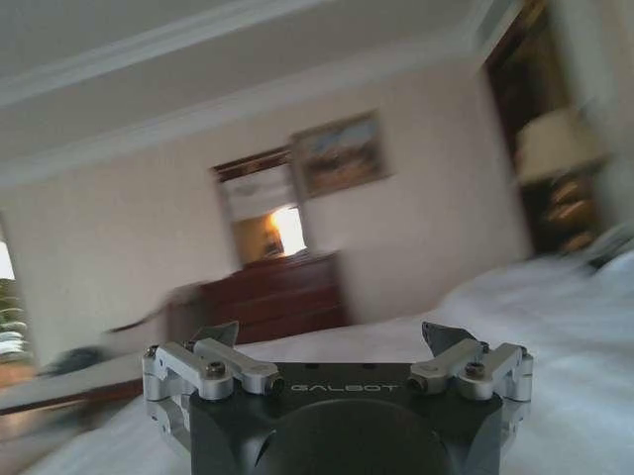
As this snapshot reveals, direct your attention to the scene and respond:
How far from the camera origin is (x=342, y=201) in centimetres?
351.7

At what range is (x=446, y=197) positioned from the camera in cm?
340.5

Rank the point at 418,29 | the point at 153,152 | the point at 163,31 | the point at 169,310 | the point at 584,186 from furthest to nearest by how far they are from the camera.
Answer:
1. the point at 153,152
2. the point at 418,29
3. the point at 169,310
4. the point at 163,31
5. the point at 584,186

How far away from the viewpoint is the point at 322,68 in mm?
3456

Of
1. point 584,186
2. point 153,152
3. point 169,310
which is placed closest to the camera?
point 584,186

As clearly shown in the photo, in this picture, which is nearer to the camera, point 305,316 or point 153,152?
point 305,316

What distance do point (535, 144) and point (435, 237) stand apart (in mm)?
1452

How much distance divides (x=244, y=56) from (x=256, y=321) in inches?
81.94

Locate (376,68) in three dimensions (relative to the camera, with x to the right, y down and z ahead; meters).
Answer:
(0.575, -1.547, 3.482)

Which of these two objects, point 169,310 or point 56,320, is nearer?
point 169,310

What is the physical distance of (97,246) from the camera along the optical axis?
381.0 centimetres

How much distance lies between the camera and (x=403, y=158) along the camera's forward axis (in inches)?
135.87

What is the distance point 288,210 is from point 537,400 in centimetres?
301.6

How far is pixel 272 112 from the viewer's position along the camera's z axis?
359.5cm

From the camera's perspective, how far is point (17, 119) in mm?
3074

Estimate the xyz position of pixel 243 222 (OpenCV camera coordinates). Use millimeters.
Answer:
(-646, -167, 3594)

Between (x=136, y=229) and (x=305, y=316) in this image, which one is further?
(x=136, y=229)

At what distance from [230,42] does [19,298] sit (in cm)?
333.7

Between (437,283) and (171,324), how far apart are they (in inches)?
87.89

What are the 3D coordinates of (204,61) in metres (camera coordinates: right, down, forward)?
(-0.823, -1.355, 2.926)

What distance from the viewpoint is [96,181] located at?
3.814 metres

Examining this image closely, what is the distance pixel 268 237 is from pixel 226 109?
1.270 meters

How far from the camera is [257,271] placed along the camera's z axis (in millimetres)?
3145
